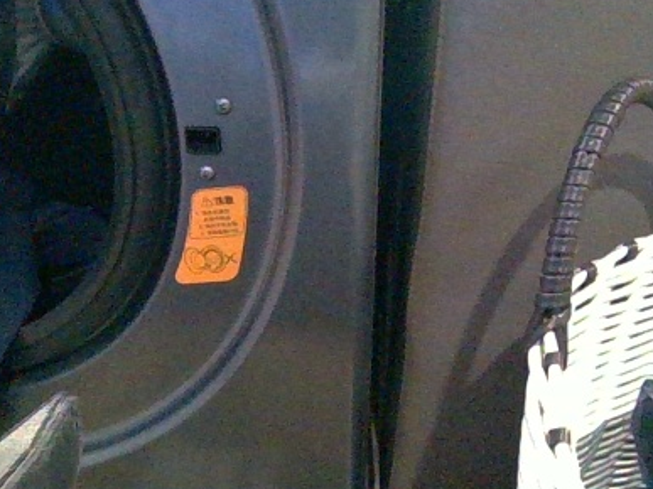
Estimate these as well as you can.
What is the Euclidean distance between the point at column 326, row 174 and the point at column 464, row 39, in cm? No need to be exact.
9 cm.
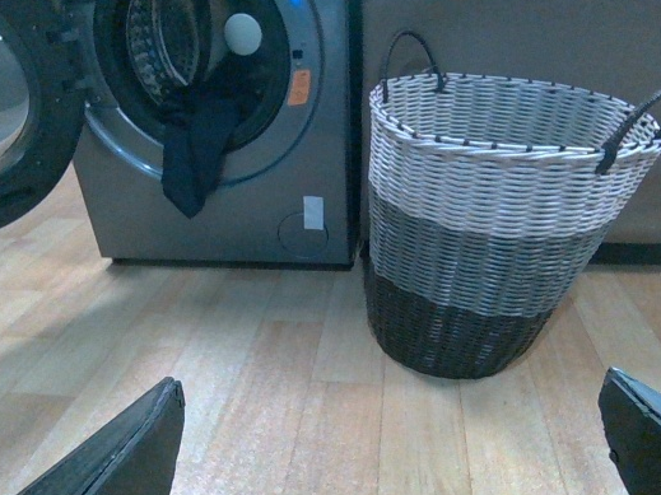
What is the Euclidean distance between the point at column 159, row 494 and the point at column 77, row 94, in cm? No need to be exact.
105 cm.
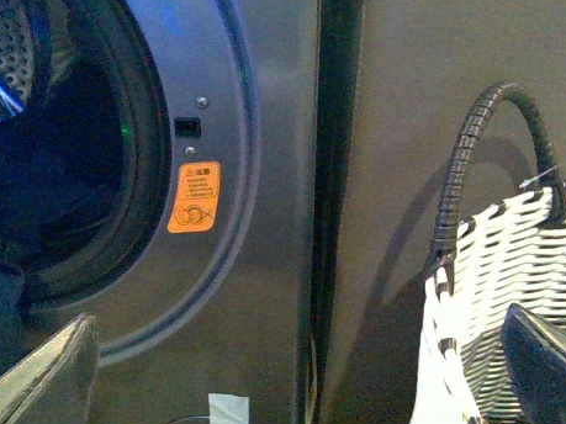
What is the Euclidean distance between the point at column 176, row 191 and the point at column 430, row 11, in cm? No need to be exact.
21 cm.
